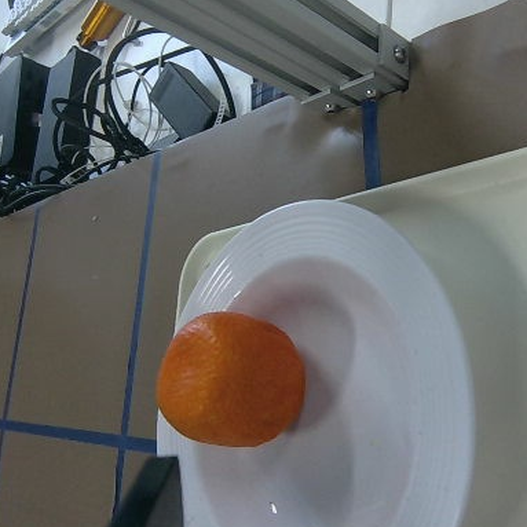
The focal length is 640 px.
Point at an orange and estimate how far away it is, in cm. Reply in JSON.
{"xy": [230, 387], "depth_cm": 31.4}
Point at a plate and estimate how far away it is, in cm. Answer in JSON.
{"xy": [362, 485], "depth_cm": 32.1}
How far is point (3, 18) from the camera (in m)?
1.214
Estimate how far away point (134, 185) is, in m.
0.559
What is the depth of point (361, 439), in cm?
32.7
